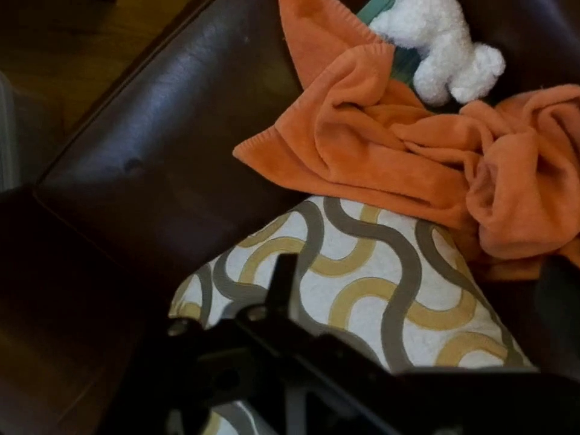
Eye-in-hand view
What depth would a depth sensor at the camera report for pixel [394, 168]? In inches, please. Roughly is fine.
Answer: 21 in.
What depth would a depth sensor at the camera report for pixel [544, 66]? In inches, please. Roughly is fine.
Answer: 20 in.
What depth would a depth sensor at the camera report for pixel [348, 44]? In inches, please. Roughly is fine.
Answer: 21 in.
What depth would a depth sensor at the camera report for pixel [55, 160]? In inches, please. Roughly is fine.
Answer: 26 in.
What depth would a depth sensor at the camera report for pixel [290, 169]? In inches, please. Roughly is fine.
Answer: 23 in.
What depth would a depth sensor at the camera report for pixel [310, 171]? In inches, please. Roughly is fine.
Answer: 22 in.
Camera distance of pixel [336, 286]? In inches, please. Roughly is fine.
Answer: 19 in.
